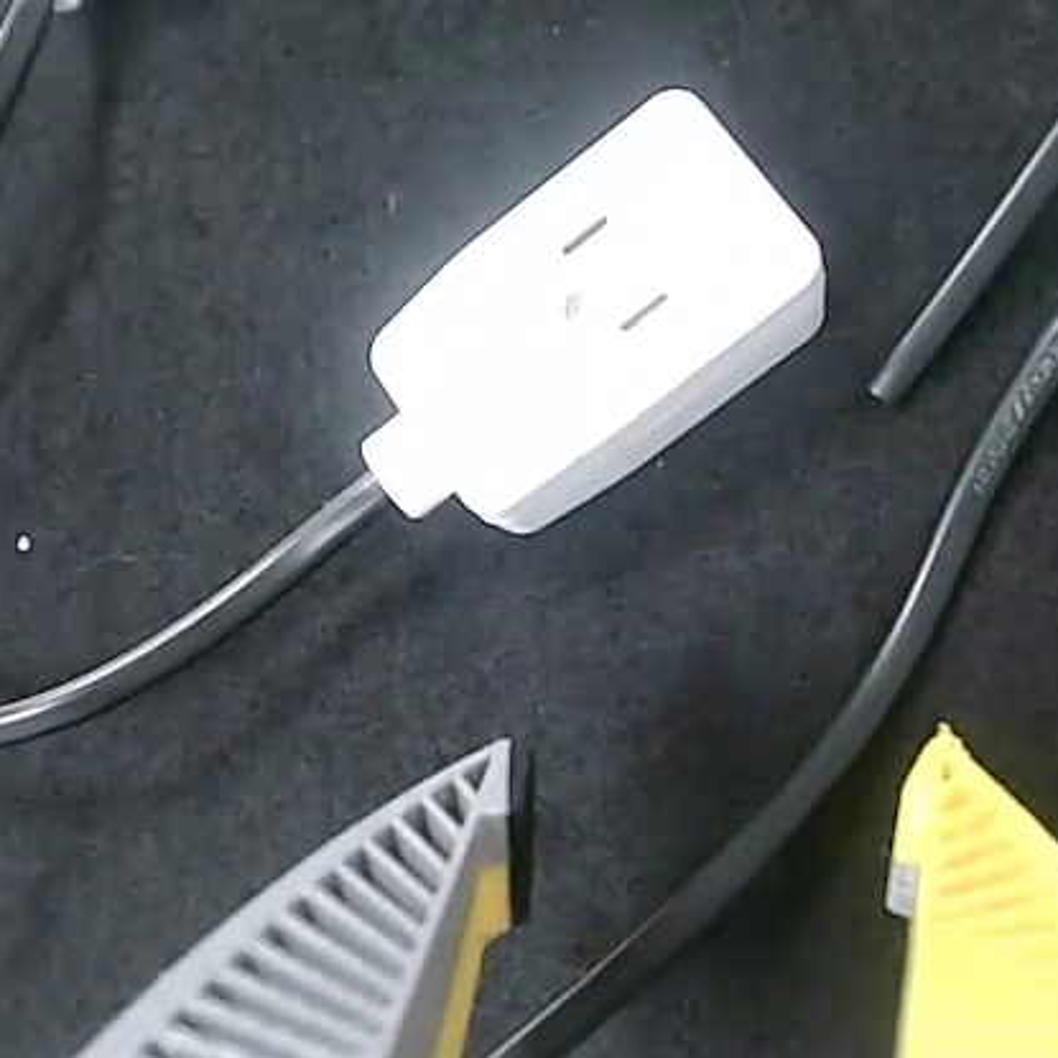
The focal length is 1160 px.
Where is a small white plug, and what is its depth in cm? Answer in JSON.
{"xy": [653, 279], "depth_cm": 13.1}
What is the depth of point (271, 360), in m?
0.164
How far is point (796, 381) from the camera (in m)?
0.144
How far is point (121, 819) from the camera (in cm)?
16.0
